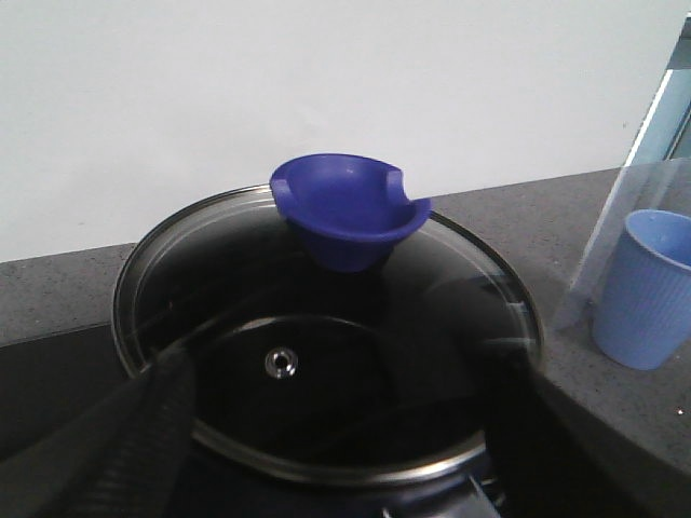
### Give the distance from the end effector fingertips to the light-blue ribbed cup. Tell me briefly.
That's about 346 millimeters.

